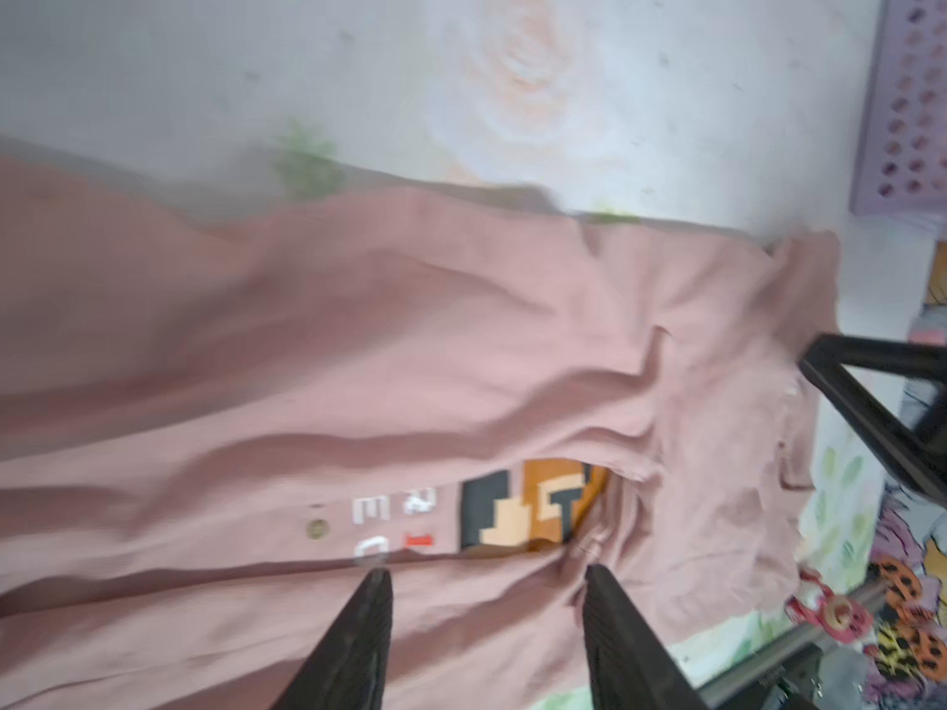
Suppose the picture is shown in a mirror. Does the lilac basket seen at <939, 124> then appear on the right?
no

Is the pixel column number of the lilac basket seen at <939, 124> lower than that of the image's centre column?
no

